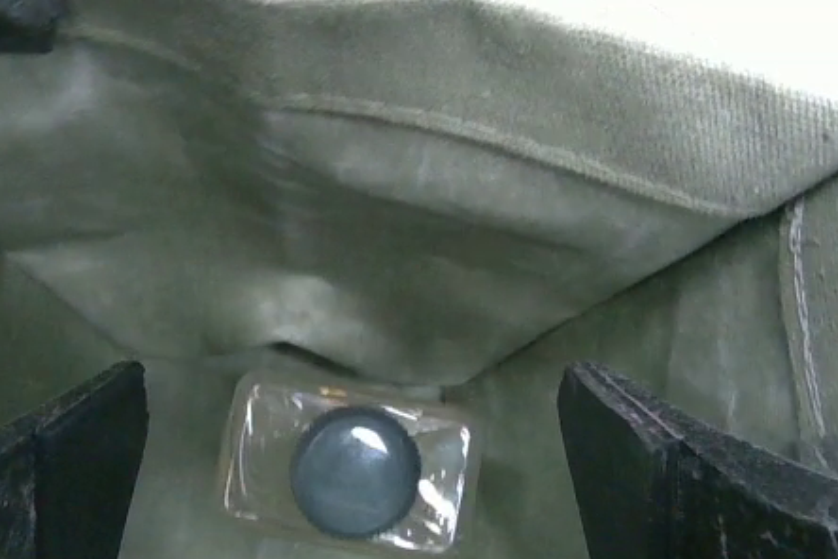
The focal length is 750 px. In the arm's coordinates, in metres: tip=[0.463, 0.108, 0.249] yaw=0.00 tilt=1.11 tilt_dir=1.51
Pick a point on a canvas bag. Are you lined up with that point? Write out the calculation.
Canvas bag: at (450, 195)
Spot straight below the gripper: (335, 395)
Error right in the picture: about 0.018 m
Error up in the picture: about 0.034 m
Picture right, in the arm's axes = (cos(yaw), sin(yaw)) = (cos(0.00), sin(0.00)) = (1.000, 0.000)
Picture up, in the arm's axes = (-sin(yaw), cos(yaw)) = (0.000, 1.000)
Move = error right * picture right + error up * picture up = 0.018 * (1.000, 0.000) + 0.034 * (0.000, 1.000) = (0.018, 0.034) m
Goal = tip + move = (0.463, 0.108) + (0.018, 0.034) = (0.481, 0.142) m
Length of the move = sqrt(0.018^2 + 0.034^2) = 0.038 m
Lined up (within 0.02 m)? 0.038 >= 0.02, so no
